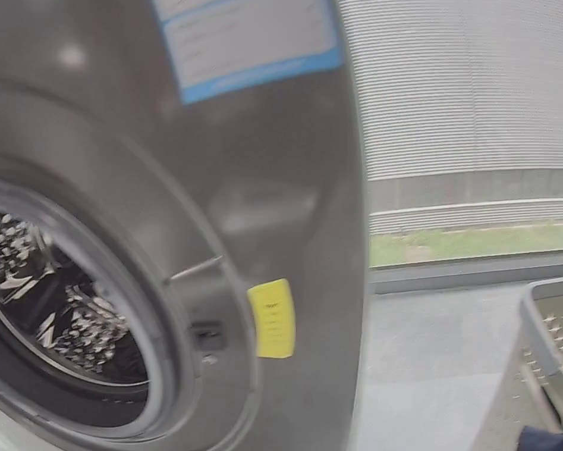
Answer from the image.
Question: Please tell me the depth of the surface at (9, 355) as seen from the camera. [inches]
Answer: The depth is 11.0 in.

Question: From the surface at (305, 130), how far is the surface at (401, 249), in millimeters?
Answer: Around 968 mm, point to point.

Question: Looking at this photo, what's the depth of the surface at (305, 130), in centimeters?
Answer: Depth: 13.3 cm.

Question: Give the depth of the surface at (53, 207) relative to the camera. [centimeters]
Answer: Looks like 15.5 cm.

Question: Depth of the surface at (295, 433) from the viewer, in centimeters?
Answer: Approximately 21.1 cm.

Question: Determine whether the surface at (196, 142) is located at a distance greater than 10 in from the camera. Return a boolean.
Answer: False

